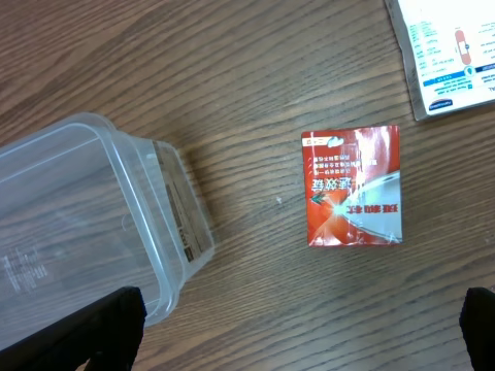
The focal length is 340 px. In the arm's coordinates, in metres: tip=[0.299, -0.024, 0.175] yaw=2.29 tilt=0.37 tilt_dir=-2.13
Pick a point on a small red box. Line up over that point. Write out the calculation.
Small red box: pixel (353, 155)
Where the gripper would land: (321, 215)
Gap right in the image: about 0.022 m
Gap up in the image: about 0.045 m
Image right, in the arm's axes = (cos(yaw), sin(yaw)) = (cos(2.29), sin(2.29)) = (-0.659, 0.752)
Image up, in the arm's axes = (-sin(yaw), cos(yaw)) = (-0.752, -0.659)
Move = gap right * image right + gap up * image up = 0.022 * (-0.659, 0.752) + 0.045 * (-0.752, -0.659) = (-0.048, -0.013) m
New position = tip + move = (0.299, -0.024) + (-0.048, -0.013) = (0.251, -0.037) m
Distance to move = sqrt((-0.048)^2 + (-0.013)^2) = 0.050 m
Already lined up (within 0.02 m)? 0.050 >= 0.02, so no
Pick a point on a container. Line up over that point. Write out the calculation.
Container: pixel (91, 221)
Where the gripper would land: (321, 215)
Gap right in the image: about -0.216 m
Gap up in the image: about -0.017 m
Image right, in the arm's axes = (cos(yaw), sin(yaw)) = (cos(2.29), sin(2.29)) = (-0.659, 0.752)
Image up, in the arm's axes = (-sin(yaw), cos(yaw)) = (-0.752, -0.659)
Move = gap right * image right + gap up * image up = -0.216 * (-0.659, 0.752) + (-0.017) * (-0.752, -0.659) = (0.155, -0.151) m
New position = tip + move = (0.299, -0.024) + (0.155, -0.151) = (0.454, -0.175) m
Distance to move = sqrt(0.155^2 + (-0.151)^2) = 0.216 m
Already lined up (within 0.02 m)? 0.216 >= 0.02, so no
